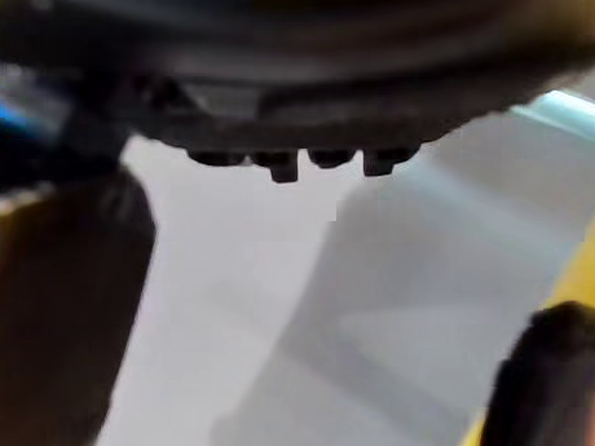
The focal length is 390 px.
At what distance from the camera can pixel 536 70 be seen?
58 mm

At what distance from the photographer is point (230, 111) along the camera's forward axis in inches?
2.45

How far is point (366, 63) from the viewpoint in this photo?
0.179ft

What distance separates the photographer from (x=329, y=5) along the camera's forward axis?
0.049 meters

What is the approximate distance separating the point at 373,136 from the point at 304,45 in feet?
0.091

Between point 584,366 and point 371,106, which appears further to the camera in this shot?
point 584,366

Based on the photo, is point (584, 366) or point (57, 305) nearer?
point (57, 305)

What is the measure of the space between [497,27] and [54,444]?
0.088m

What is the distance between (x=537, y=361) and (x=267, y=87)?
0.450 ft

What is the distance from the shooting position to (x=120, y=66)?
0.052 meters

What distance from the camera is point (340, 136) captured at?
7.4 cm

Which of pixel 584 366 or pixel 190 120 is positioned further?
pixel 584 366

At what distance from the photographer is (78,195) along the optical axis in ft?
0.181

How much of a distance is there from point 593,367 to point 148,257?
0.445ft

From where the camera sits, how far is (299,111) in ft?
0.207

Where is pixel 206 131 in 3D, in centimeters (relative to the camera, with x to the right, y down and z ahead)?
(-1.6, -1.6, 6.8)

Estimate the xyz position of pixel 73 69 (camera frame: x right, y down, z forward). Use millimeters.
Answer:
(-31, -21, 52)

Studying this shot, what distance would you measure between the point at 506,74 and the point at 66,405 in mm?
83

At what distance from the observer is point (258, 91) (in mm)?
57

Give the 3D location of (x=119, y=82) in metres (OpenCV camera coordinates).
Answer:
(-0.025, -0.020, 0.054)
